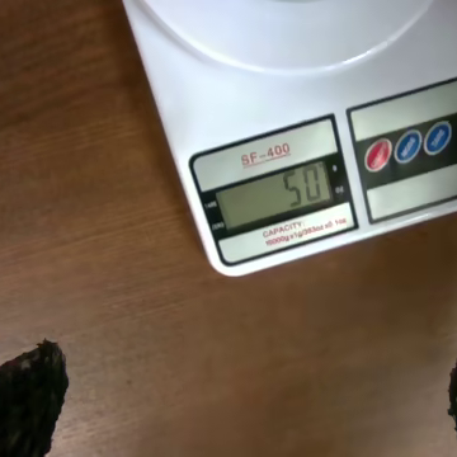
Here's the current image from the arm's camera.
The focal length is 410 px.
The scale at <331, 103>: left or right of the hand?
Right
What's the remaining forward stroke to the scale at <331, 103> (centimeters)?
11.8 cm
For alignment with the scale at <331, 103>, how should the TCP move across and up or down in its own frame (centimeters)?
3.0 cm right, 4.2 cm up
